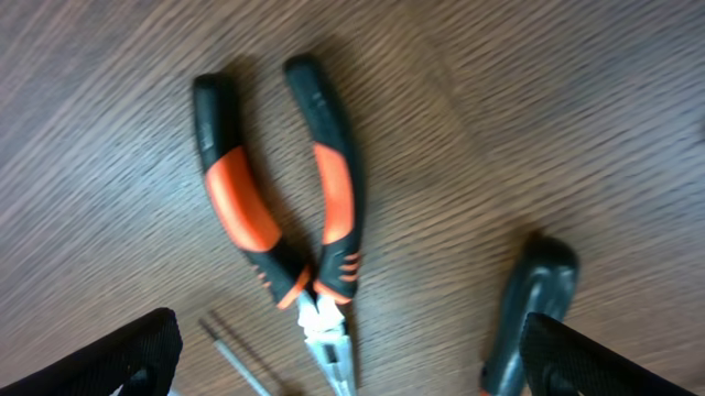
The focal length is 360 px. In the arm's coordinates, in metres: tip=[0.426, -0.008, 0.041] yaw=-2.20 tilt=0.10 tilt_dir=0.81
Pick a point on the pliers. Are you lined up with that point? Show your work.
Pliers: pixel (324, 290)
Where the gripper would land: (360, 250)
Offset right in the picture ~ -0.013 m
Offset up in the picture ~ -0.018 m
Picture right, in the arm's axes = (cos(yaw), sin(yaw)) = (cos(-2.20), sin(-2.20)) = (-0.589, -0.808)
Picture up, in the arm's axes = (-sin(yaw), cos(yaw)) = (0.808, -0.589)
Move = offset right * picture right + offset up * picture up = -0.013 * (-0.589, -0.808) + (-0.018) * (0.808, -0.589) = (-0.007, 0.021) m
New position = tip + move = (0.426, -0.008) + (-0.007, 0.021) = (0.419, 0.013) m
Length of the move = sqrt((-0.007)**2 + 0.021**2) = 0.022 m
Lined up (within 0.02 m)? 0.022 >= 0.02, so no
